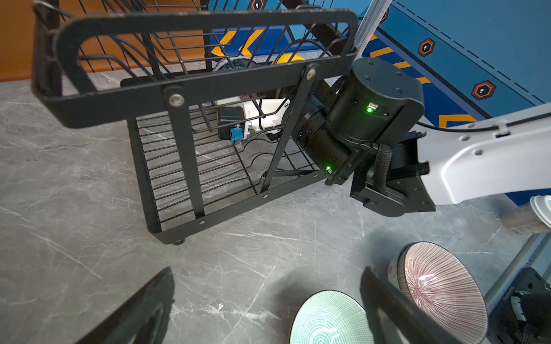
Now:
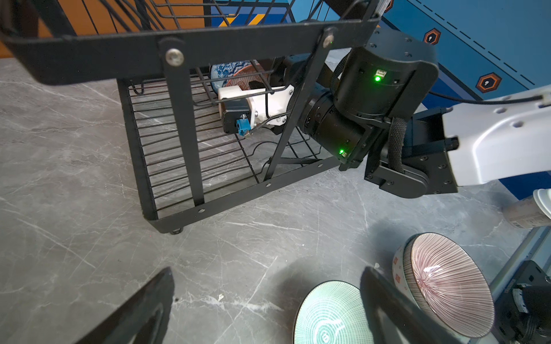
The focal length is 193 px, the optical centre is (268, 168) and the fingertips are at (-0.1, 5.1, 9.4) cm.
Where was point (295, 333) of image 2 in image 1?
[291, 341]
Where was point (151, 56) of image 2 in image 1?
[157, 100]
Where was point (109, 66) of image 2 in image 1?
[121, 110]
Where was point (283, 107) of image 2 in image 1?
[278, 118]
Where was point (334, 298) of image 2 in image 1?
[330, 307]
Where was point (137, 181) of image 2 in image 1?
[142, 195]
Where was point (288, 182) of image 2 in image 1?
[285, 192]
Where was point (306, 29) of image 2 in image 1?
[290, 67]
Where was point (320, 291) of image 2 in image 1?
[316, 300]
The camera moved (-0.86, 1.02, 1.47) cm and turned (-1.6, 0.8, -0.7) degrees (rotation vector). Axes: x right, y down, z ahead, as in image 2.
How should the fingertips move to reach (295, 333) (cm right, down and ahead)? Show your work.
Same point in image 1: (291, 341)
Lens distortion: small
Corrected for the turn = (291, 341) rotated by (1.6, -0.8, 0.7) degrees = (286, 332)
Shift in x = 286 − 295 = -9 px, too small to triangulate
Depth by eye ≈ 21.1 cm
Right of the camera ≈ 3.0 cm
Down from the camera ≈ 16.9 cm
From the fingertips = (right, down, depth) − fingertips = (3.0, 16.9, 21.1) − (-0.1, 5.1, 9.4) = (3.1, 11.8, 11.7) cm
Between the fingers? no
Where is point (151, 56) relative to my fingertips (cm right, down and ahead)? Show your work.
Same point in image 1: (157, 100)
Lens distortion: small
Corrected for the turn = (157, 100) rotated by (1.6, -0.8, 0.7) degrees = (153, 92)
Shift in y = 92 − 56 = 36 px
Pixels from centre = 92 − 168 = -76 px
Depth = (focal length × move down − pixels from centre × move ahead) ÷ shift = (193 × 1.02 − (-76) × 1.47) ÷ 36 = (196.86 − (-111.72)) ÷ 36 = 308.58 ÷ 36 = 8.6 cm
Right of the camera ≈ -5.2 cm
Down from the camera ≈ -4.7 cm
From the fingertips = (right, down, depth) − fingertips = (-5.2, -4.7, 8.6) − (-0.1, 5.1, 9.4) = (-5.1, -9.8, -0.8) cm
Between the fingers? no
